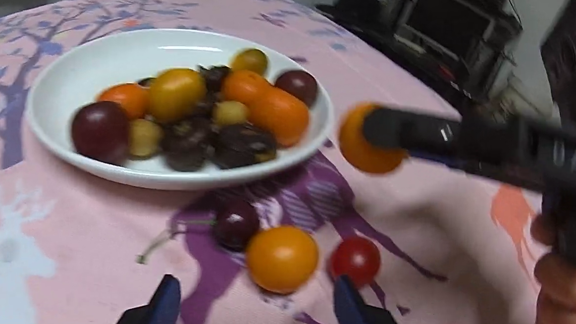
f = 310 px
For the yellow-orange fruit at (282, 258), the width is 36 mm.
Weighing the white oval plate at (73, 78) against the dark cherry at (236, 224) for camera distance, the nearer is the dark cherry.
In this image, the depth of the yellow-orange fruit at (282, 258) is roughly 143 mm.
The real-world distance between the dark cherry at (236, 224) and the red tomato at (356, 259) is approximately 67 mm.
